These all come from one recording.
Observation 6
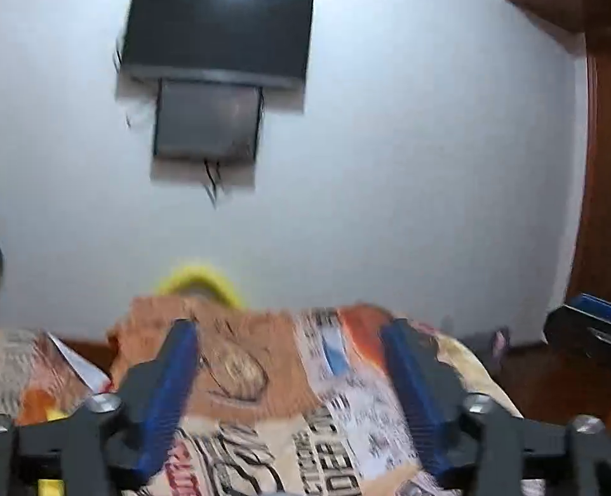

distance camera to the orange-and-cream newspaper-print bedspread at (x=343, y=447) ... 0.5 metres
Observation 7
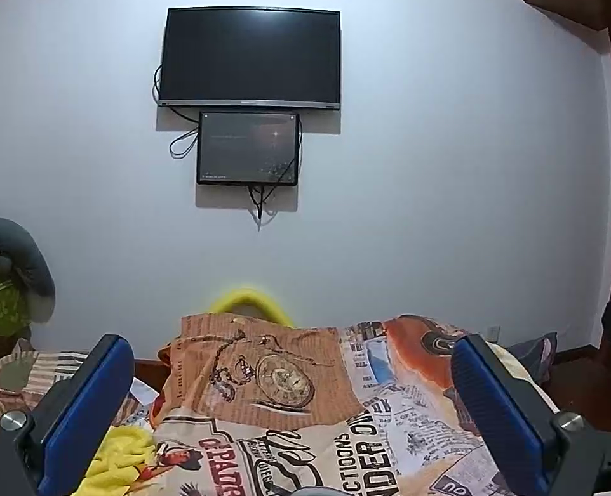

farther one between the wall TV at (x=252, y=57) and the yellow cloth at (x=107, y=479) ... the wall TV
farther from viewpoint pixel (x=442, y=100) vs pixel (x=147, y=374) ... pixel (x=442, y=100)
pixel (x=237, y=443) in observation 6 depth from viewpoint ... 0.5 metres
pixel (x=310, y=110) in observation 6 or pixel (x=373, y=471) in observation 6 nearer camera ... pixel (x=373, y=471) in observation 6
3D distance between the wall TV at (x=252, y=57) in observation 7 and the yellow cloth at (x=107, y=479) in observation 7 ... 1.5 metres
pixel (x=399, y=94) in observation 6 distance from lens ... 1.6 metres
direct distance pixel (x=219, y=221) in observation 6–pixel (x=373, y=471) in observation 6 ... 1.2 metres
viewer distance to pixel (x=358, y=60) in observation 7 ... 1.5 metres
